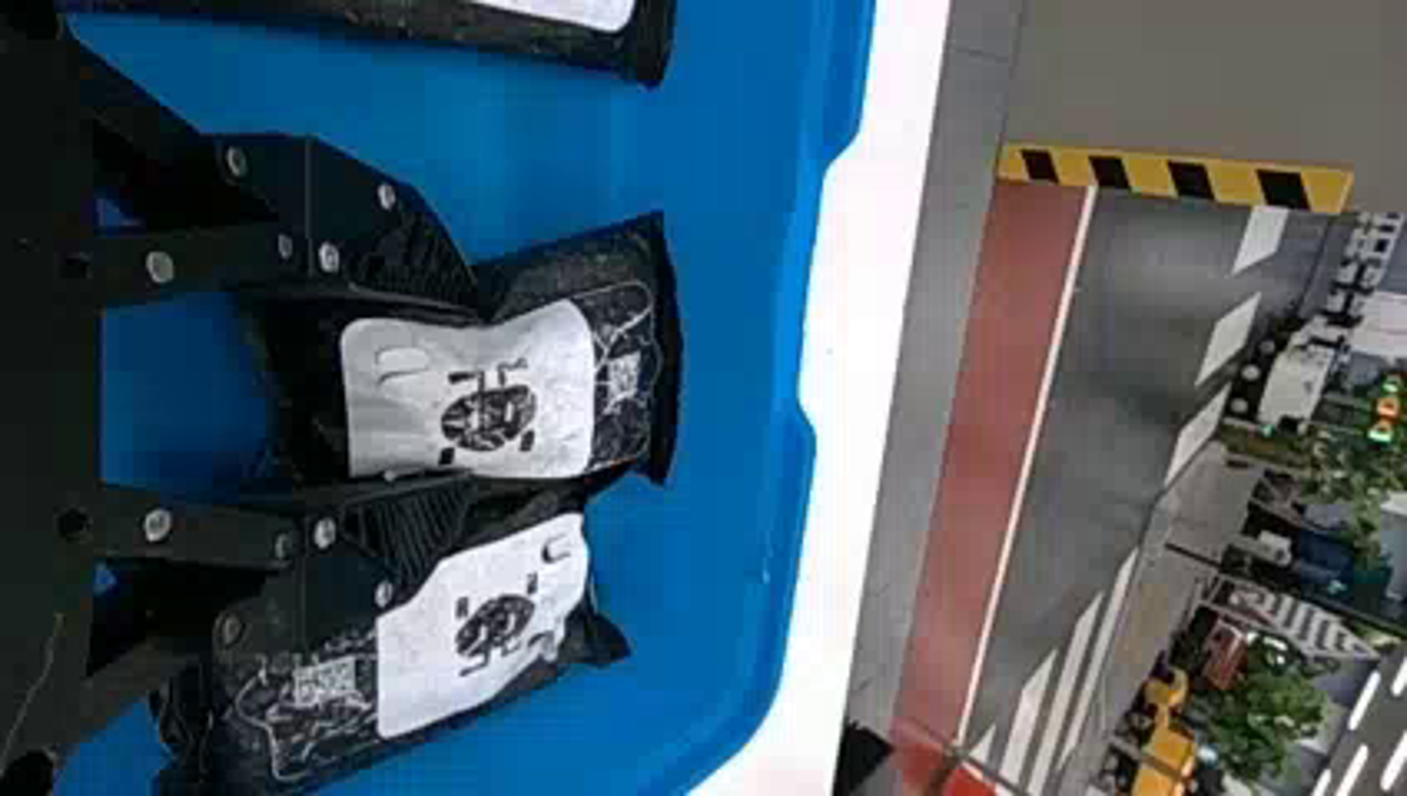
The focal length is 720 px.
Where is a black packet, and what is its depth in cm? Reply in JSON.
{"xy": [516, 389], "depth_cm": 19.5}
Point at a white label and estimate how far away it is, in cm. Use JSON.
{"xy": [462, 638], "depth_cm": 20.5}
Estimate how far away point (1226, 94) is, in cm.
167.4
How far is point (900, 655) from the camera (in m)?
2.661
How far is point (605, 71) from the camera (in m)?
0.213
